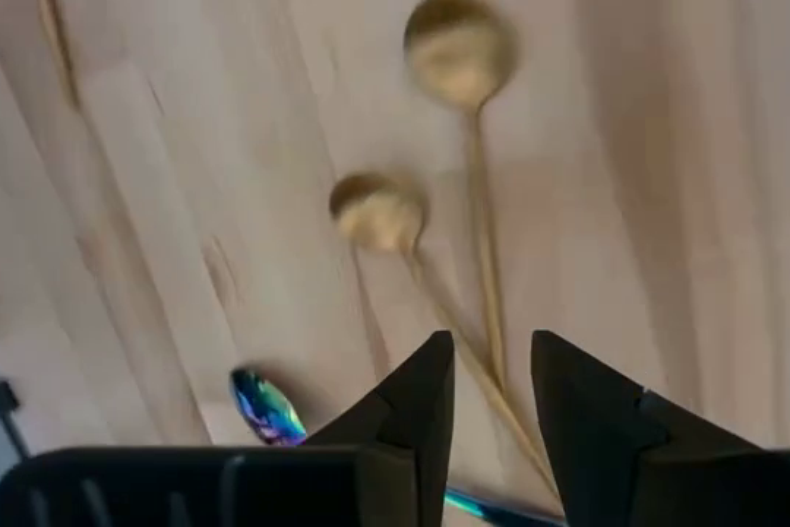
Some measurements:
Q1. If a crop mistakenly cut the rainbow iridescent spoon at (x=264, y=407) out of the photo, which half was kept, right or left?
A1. right

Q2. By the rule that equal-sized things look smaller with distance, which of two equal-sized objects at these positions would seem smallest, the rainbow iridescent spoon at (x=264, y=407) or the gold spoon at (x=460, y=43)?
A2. the rainbow iridescent spoon

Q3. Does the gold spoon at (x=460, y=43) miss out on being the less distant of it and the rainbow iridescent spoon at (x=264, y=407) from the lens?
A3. no

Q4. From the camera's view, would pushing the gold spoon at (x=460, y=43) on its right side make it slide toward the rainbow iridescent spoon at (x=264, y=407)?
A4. yes

